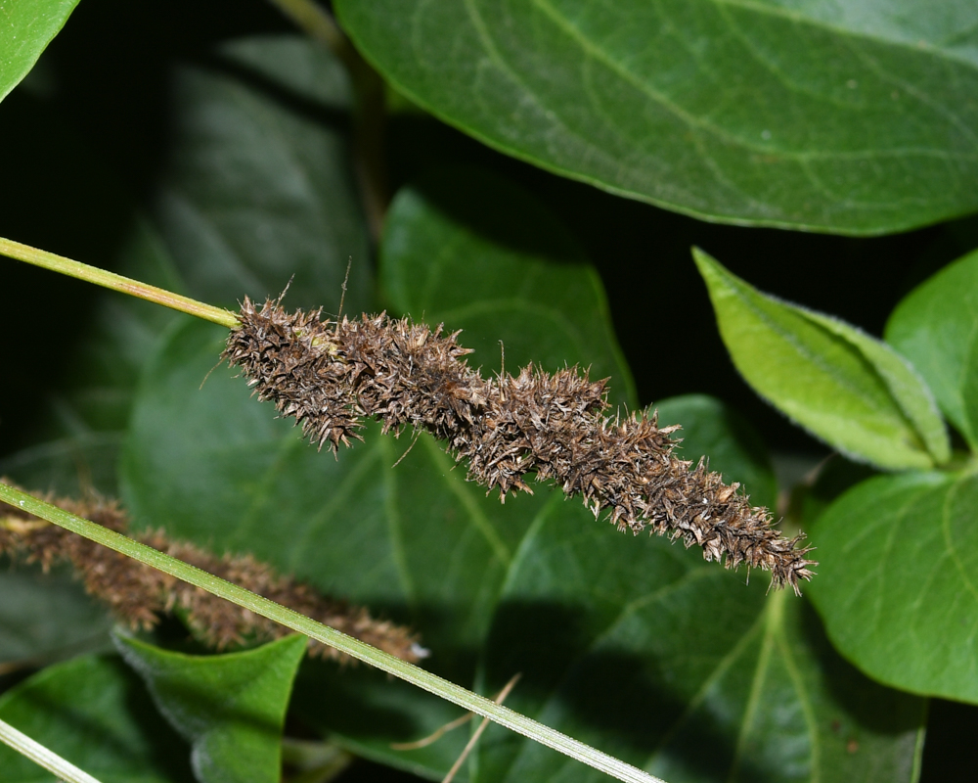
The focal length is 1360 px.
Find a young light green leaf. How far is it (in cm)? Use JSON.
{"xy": [826, 375], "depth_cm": 12.3}
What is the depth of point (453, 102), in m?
0.130
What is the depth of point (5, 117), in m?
0.173
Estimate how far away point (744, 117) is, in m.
0.130
